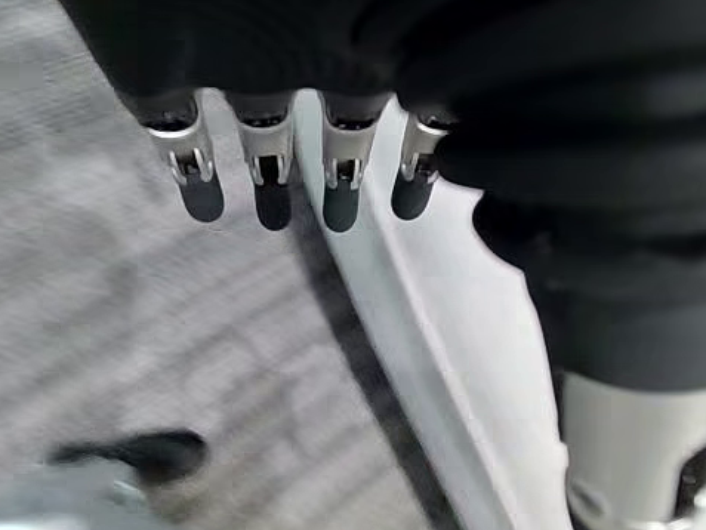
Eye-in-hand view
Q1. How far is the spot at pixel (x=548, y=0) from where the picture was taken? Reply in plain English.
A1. Roughly 2.1 inches from the viewpoint.

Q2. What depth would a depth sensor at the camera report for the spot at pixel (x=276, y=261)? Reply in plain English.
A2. It's 23.7 inches away.

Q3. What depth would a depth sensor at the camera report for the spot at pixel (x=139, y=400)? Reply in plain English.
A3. About 20.6 inches.

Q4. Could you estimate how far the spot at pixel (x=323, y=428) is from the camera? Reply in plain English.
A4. It's roughly 23.5 inches from the lens.

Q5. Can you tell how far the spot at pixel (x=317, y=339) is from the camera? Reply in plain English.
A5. It's 24.0 inches away.

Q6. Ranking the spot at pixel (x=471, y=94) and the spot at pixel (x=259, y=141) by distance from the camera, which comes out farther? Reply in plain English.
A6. My answer is the spot at pixel (x=259, y=141).

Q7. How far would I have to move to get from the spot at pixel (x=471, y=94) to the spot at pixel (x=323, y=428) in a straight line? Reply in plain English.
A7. About 23.0 inches, straight-line.

